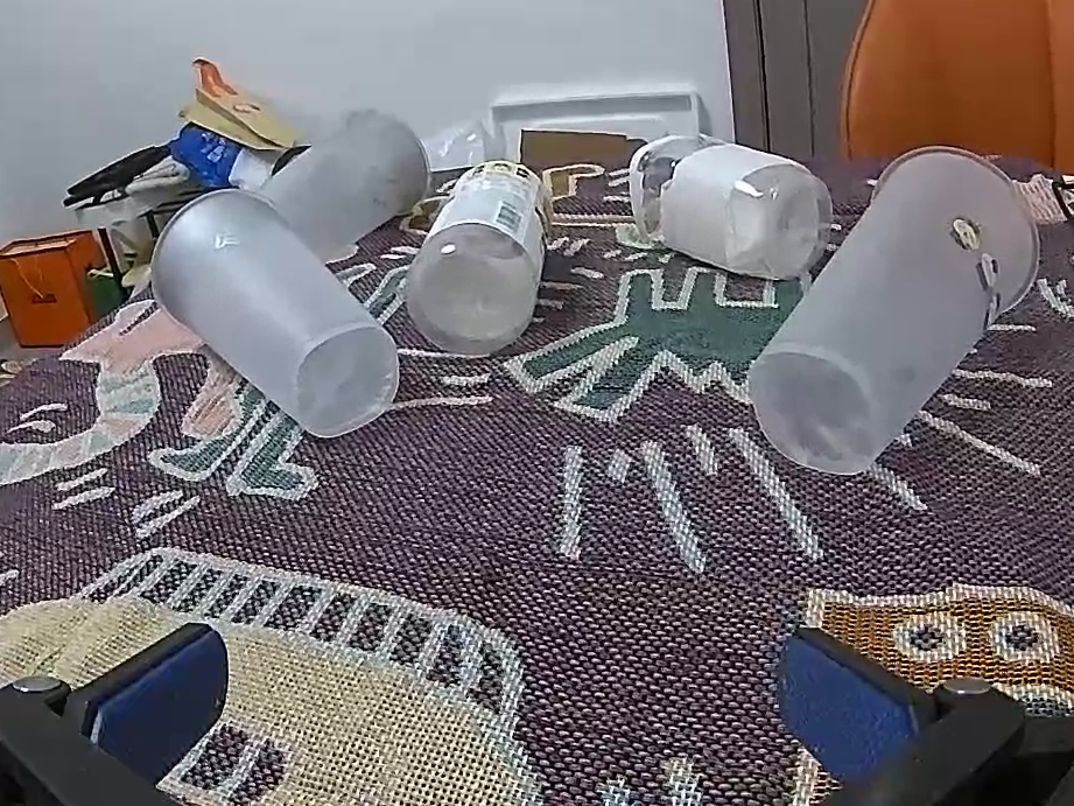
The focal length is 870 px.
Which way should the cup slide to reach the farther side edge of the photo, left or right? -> Left.
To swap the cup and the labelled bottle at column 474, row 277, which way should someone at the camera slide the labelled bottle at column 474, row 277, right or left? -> Right.
